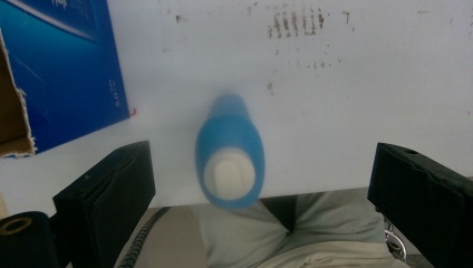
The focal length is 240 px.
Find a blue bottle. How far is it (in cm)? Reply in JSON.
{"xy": [229, 146], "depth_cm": 16.0}
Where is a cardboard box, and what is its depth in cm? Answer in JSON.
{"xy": [63, 97], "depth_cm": 20.3}
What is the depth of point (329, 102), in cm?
33.3
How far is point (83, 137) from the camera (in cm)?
33.9
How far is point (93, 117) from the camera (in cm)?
24.4
